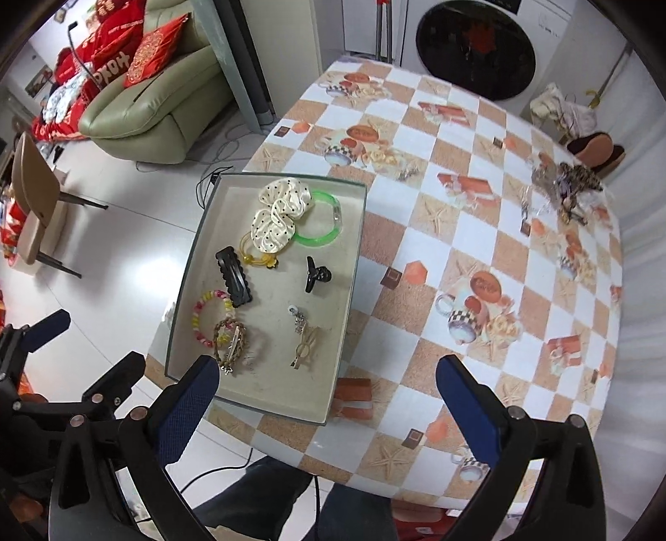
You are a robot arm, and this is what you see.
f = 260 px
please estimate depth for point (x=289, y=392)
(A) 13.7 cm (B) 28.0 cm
(B) 28.0 cm
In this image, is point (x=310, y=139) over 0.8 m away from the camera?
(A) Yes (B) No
(B) No
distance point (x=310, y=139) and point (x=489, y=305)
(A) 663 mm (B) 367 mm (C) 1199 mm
(B) 367 mm
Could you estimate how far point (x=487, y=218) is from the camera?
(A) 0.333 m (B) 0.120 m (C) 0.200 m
(A) 0.333 m
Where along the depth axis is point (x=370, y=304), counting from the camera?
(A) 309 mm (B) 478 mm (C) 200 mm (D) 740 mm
(A) 309 mm
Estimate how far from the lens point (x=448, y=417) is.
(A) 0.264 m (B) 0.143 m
(A) 0.264 m
